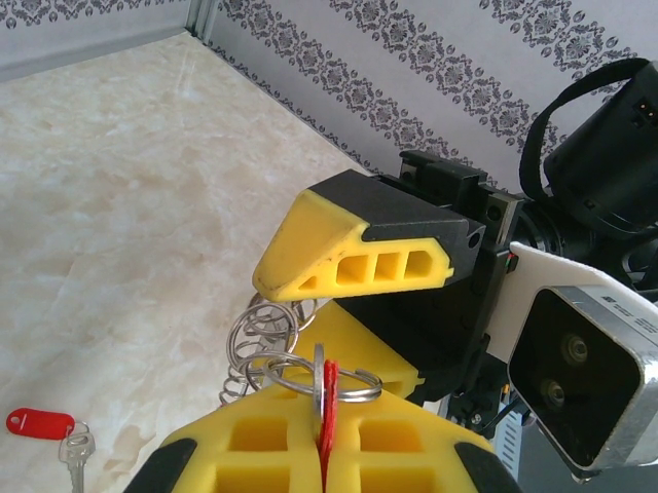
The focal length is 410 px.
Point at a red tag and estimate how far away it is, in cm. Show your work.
Pixel: (35, 423)
Edges: (38, 438), (42, 410)
Apparent size = sqrt((42 - 38)**2 + (438 - 410)**2) = 28 px
True size ~ 2.2 cm
Distance from the camera = focal length * true size / apparent size = 410 * 2.2 / 28 = 32.2 cm
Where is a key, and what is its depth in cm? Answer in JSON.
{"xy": [76, 447], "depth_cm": 33.3}
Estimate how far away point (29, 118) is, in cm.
49.8
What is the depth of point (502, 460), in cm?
52.1
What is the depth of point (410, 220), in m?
0.12
